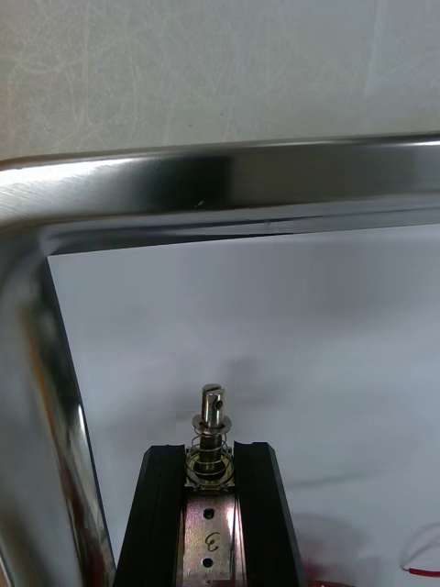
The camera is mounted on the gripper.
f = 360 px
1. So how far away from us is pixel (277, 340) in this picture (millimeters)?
About 110 millimeters from the camera.
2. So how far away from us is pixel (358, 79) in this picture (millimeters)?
About 92 millimeters from the camera.
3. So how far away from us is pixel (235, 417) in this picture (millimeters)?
About 117 millimeters from the camera.
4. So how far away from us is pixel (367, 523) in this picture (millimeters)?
About 139 millimeters from the camera.
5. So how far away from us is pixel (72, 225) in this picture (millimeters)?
About 69 millimeters from the camera.
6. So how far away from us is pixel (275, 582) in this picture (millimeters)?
About 63 millimeters from the camera.
